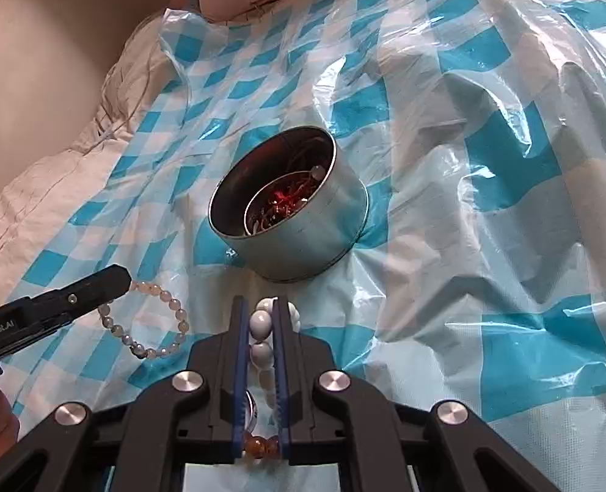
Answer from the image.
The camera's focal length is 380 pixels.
| z offset point column 72, row 206 from point column 543, row 300 (centimetres) | 35.2 |
| point column 433, row 307 distance from viewpoint (centimetres) | 16.8 |
| straight-line distance point column 288, row 362 to point column 473, row 185 (centimetres) | 14.8 |
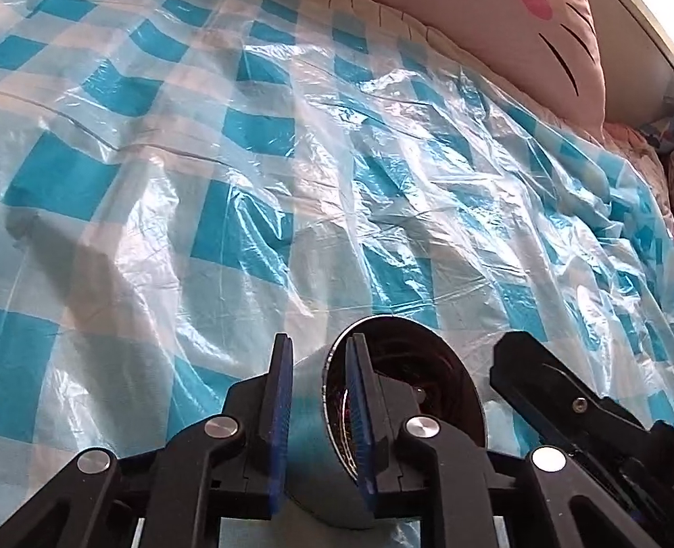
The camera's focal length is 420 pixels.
| z offset point column 11, row 36 from point column 2, row 120 (centimetres) | 4.2 |
| point column 277, row 284 distance from viewpoint (centimetres) | 22.2 |
| straight-line distance point column 528, row 440 to point column 2, row 120 (centimetres) | 39.0 |
